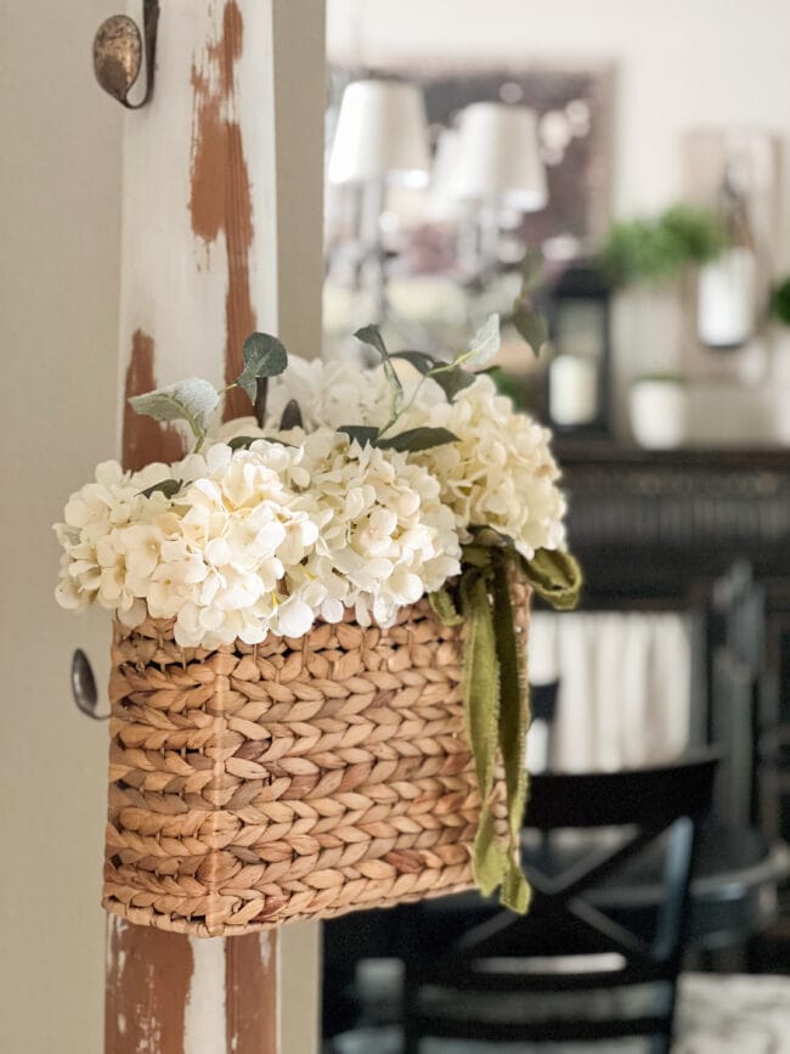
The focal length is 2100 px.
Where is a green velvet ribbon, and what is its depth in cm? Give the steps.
Location: (502, 693)
Endpoints: (502, 544), (502, 901)
Apparent size = 901 - 544 = 357 px
Physical size ≈ 24.5 cm
Depth = focal length · physical size / apparent size = 2100 · 24.5 / 357 = 144.1 cm
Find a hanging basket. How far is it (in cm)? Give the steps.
Location: (289, 772)
Endpoints: (111, 819), (523, 641)
Apparent size = √((523 - 111)² + (819 - 641)²) = 449 px
Physical size ≈ 28.9 cm
Depth = focal length · physical size / apparent size = 2100 · 28.9 / 449 = 135.2 cm
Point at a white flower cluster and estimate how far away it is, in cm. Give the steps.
Location: (310, 511)
Endpoints: (62, 573), (551, 456)
Apparent size = √((551 - 62)² + (573 - 456)²) = 503 px
Physical size ≈ 31.8 cm
Depth = focal length · physical size / apparent size = 2100 · 31.8 / 503 = 132.8 cm
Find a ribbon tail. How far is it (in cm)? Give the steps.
Location: (512, 726)
Endpoints: (504, 551), (519, 913)
Apparent size = √((519 - 504)² + (913 - 551)²) = 362 px
Physical size ≈ 25.1 cm
Depth = focal length · physical size / apparent size = 2100 · 25.1 / 362 = 145.6 cm
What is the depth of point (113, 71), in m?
1.368
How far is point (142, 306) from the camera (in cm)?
139.7
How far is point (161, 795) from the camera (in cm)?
133.8
